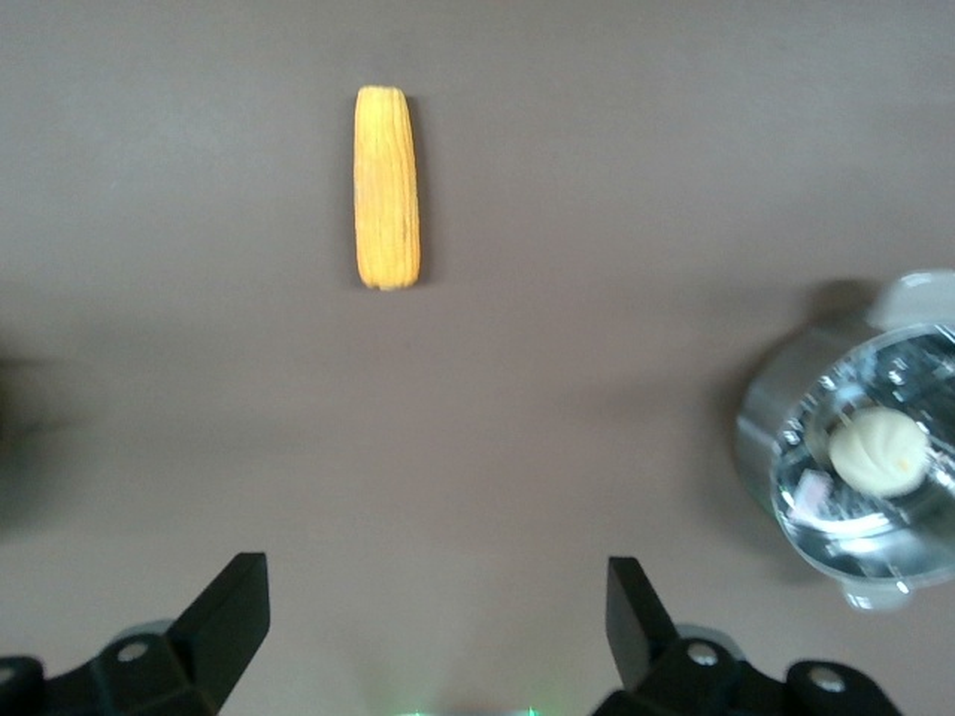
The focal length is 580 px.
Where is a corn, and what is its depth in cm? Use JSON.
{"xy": [385, 179], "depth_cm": 44.5}
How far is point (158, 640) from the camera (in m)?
0.109
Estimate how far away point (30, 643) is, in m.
0.626
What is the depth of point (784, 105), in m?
0.469
